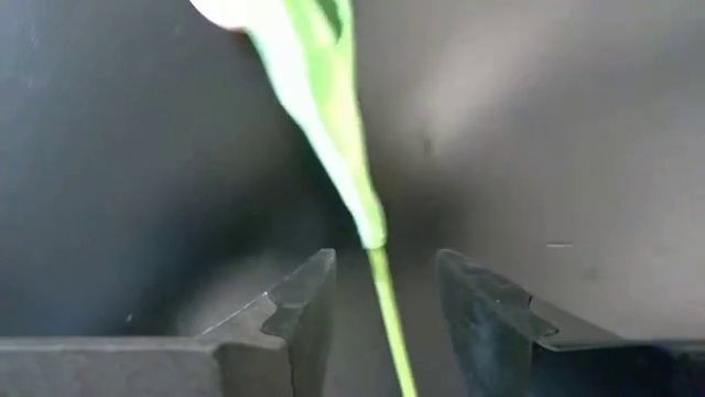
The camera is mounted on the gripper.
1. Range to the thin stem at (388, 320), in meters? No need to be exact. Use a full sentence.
The camera is separated from the thin stem at (388, 320) by 0.13 m.
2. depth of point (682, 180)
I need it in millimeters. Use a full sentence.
The distance from the camera to point (682, 180) is 145 mm.
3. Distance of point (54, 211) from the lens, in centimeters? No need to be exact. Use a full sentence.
The distance from the camera to point (54, 211) is 11 cm.
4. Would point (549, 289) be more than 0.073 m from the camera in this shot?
Yes
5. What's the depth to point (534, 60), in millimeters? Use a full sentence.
Measured from the camera, point (534, 60) is 127 mm away.
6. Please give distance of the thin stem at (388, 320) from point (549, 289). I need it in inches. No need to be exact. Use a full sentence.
The 3D distance between the thin stem at (388, 320) and point (549, 289) comes to 3 in.
